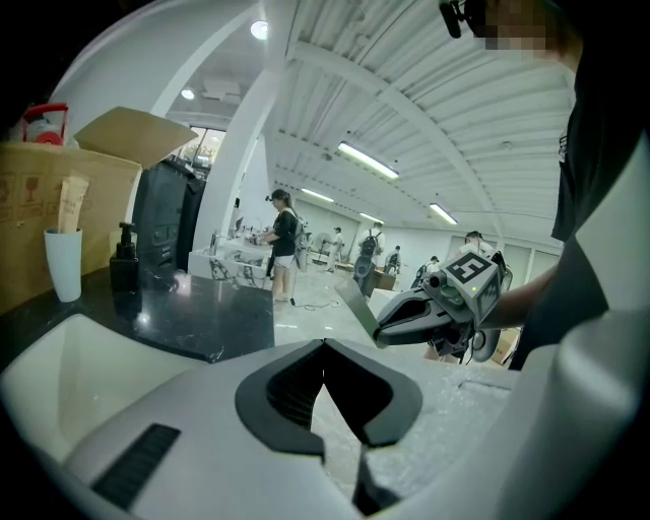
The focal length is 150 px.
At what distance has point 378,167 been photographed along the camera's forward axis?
230.2cm

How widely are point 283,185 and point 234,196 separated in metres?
3.54

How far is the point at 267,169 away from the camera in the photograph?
3.88 metres

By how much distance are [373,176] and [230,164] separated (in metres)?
3.12

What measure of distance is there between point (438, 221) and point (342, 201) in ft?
9.85

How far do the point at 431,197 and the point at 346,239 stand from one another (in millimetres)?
2532

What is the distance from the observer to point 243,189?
3.79 m

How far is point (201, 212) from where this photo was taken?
106.4 centimetres

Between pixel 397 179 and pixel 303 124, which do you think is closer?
pixel 303 124

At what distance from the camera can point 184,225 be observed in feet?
3.40

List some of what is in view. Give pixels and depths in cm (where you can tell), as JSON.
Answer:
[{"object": "black pump bottle", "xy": [124, 266]}, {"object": "soap dish", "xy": [354, 305], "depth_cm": 20.0}]

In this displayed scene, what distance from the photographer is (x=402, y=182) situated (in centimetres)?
301.7

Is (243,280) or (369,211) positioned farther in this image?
(369,211)

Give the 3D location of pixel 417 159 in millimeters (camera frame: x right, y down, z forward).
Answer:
(1595, -1743, 2091)

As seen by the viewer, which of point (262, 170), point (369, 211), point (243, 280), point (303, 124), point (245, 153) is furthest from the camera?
point (369, 211)

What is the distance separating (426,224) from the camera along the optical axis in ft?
13.91

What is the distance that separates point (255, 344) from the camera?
0.743 ft

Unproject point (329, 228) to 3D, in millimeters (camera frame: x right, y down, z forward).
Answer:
(161, -998, 4394)
